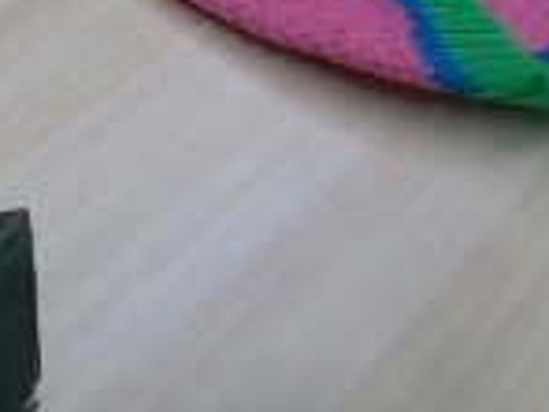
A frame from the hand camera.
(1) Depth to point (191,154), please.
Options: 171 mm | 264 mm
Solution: 171 mm
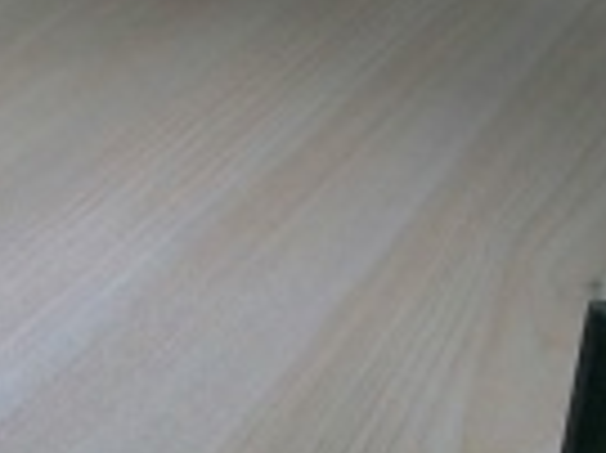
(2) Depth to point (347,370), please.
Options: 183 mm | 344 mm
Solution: 183 mm
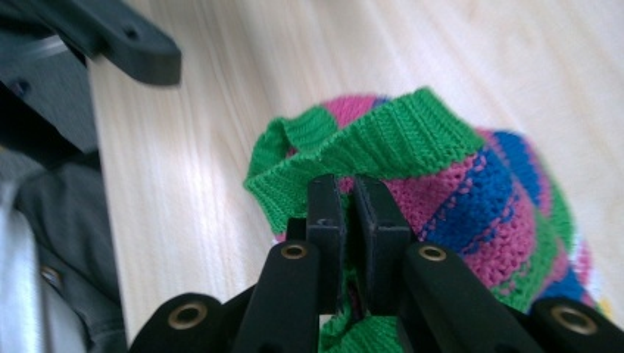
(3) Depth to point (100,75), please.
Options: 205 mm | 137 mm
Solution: 205 mm
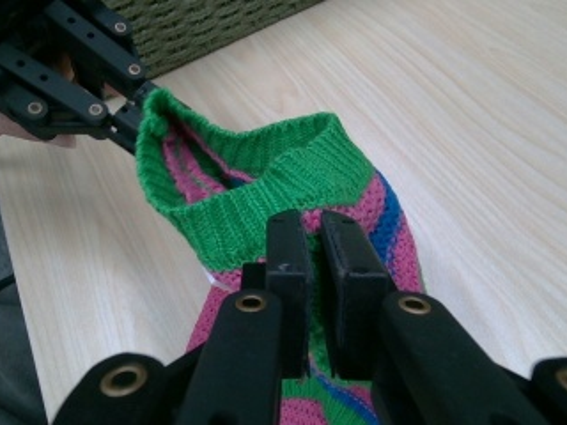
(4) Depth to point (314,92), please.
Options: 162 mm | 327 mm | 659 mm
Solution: 327 mm
